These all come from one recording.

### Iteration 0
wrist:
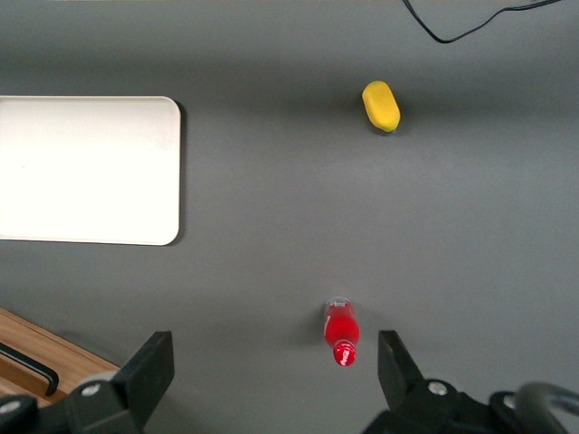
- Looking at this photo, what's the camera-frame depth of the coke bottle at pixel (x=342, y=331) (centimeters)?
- about 49 cm

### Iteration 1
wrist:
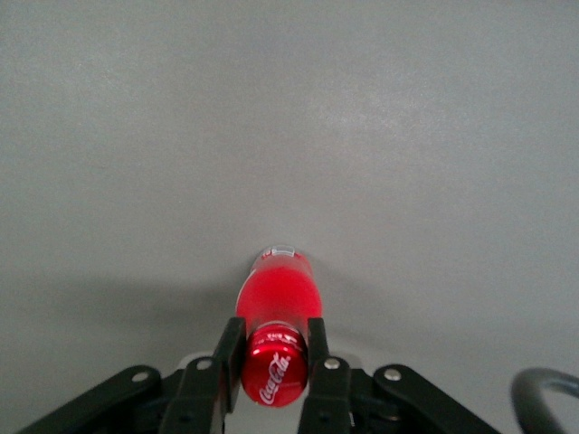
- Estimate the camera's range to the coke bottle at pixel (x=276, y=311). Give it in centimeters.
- about 16 cm
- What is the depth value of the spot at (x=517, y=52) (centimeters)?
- about 31 cm

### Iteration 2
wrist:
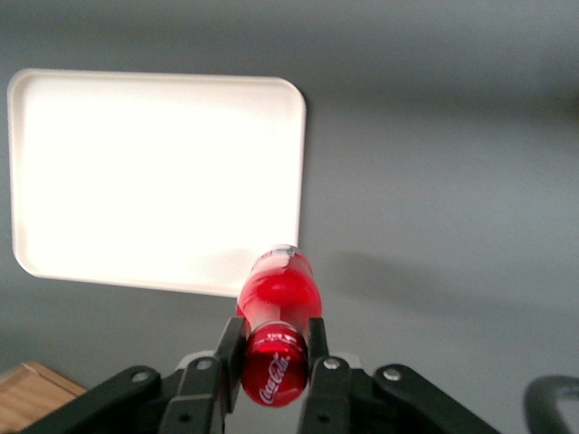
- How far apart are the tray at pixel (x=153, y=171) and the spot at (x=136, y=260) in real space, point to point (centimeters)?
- about 12 cm
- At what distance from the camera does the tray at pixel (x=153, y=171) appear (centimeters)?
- about 44 cm
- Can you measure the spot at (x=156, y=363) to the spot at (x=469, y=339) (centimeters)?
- about 41 cm
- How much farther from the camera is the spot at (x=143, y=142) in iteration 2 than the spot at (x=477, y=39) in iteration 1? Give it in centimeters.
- 13 cm
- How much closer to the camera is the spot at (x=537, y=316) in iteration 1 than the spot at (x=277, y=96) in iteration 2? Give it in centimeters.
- 9 cm
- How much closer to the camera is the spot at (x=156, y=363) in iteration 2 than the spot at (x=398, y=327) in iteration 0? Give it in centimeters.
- 14 cm
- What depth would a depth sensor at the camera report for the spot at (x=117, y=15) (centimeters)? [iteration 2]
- about 42 cm
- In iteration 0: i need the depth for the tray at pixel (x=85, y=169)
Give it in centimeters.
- about 64 cm
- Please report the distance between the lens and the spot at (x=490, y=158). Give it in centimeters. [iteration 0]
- about 59 cm
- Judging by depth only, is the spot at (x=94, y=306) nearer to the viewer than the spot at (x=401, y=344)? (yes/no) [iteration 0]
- no
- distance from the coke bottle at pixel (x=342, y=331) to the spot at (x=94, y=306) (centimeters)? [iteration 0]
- about 48 cm
